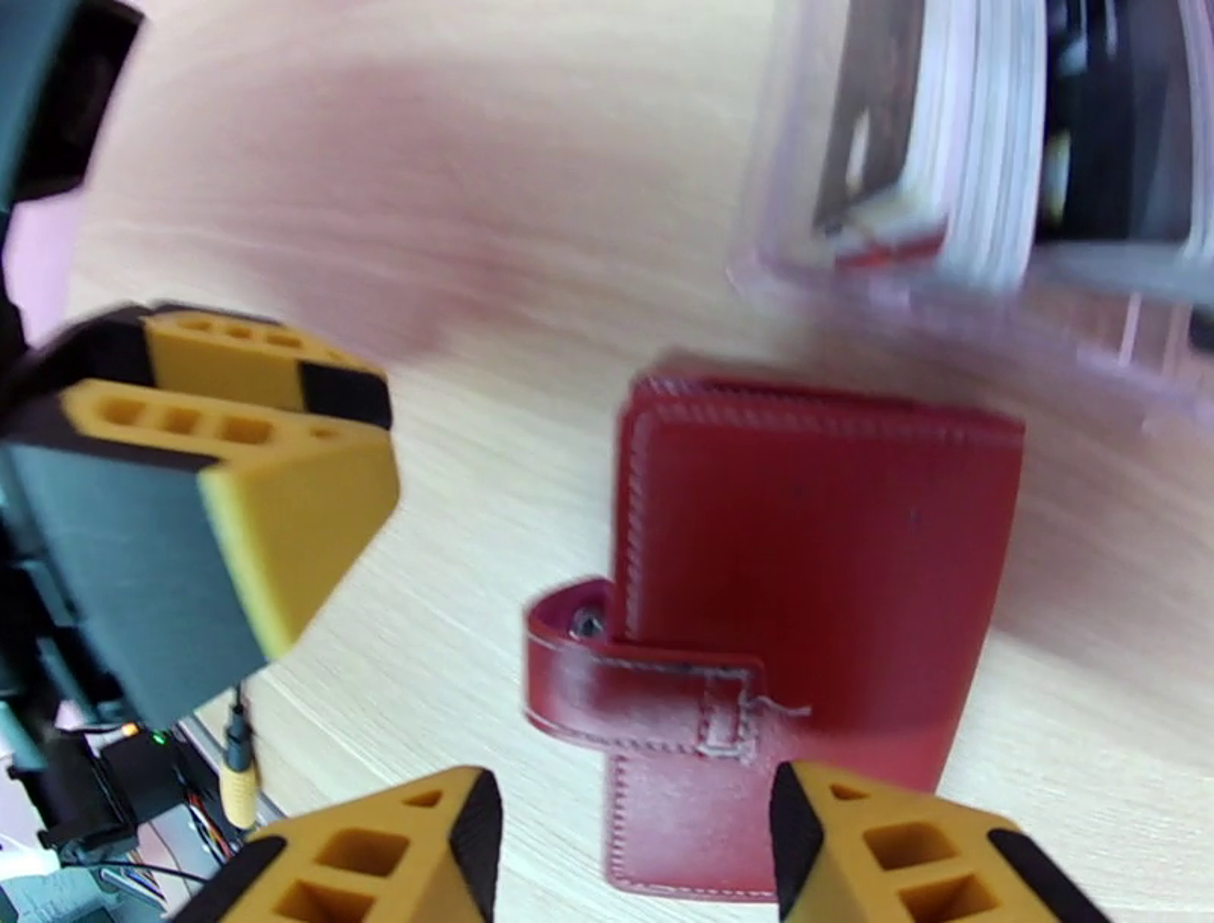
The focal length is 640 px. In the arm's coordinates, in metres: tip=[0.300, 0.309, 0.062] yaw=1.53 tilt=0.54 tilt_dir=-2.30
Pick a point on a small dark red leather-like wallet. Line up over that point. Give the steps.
Small dark red leather-like wallet: at (820, 577)
Where the gripper would land: (681, 745)
Offset right in the image ≈ 0.021 m
Offset up in the image ≈ 0.031 m
Image right, in the arm's axes = (cos(yaw), sin(yaw)) = (cos(1.53), sin(1.53)) = (0.041, 0.999)
Image up, in the arm's axes = (-sin(yaw), cos(yaw)) = (-0.999, 0.041)
Move = offset right × image right + offset up × image up = 0.021 × (0.041, 0.999) + 0.031 × (-0.999, 0.041) = (-0.030, 0.022) m
Target = tip + move = (0.300, 0.309) + (-0.030, 0.022) = (0.270, 0.331) m
Distance to move = √((-0.030)² + 0.022²) = 0.037 m
Lined up to begin with (within 0.02 m)? 0.037 ≥ 0.02, so no
